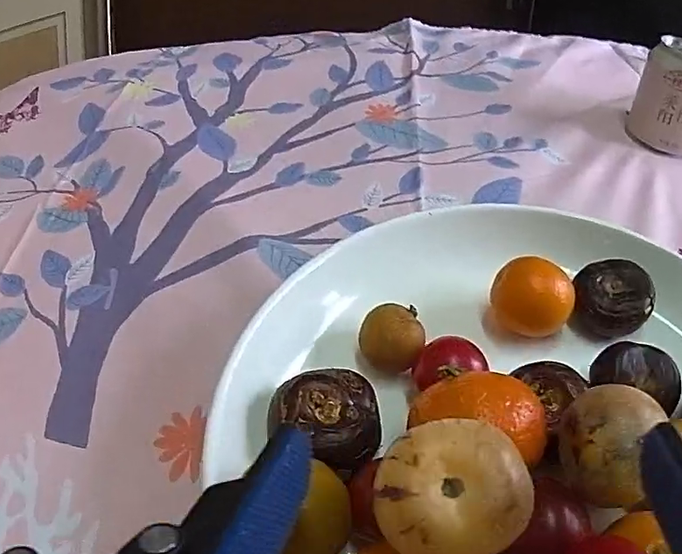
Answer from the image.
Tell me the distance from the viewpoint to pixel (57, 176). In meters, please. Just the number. 0.358
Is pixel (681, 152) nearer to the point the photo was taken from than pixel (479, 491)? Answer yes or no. no
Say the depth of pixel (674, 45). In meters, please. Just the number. 0.345
